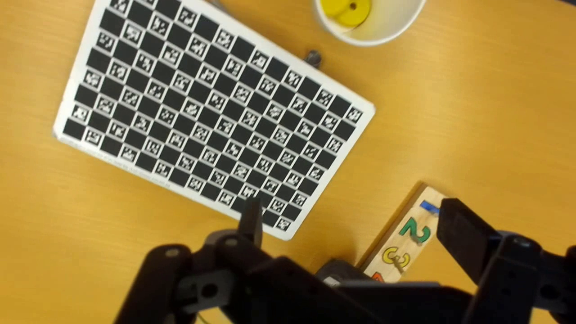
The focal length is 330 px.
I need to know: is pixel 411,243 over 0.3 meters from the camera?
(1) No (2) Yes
(2)

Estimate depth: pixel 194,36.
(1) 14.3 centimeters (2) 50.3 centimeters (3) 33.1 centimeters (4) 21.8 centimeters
(3)

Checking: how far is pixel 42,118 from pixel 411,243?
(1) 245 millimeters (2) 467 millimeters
(2)

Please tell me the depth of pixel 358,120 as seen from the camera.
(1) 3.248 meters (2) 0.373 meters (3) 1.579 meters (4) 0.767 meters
(2)

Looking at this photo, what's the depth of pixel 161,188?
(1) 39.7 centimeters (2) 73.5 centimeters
(1)

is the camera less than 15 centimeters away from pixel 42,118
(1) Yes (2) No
(2)

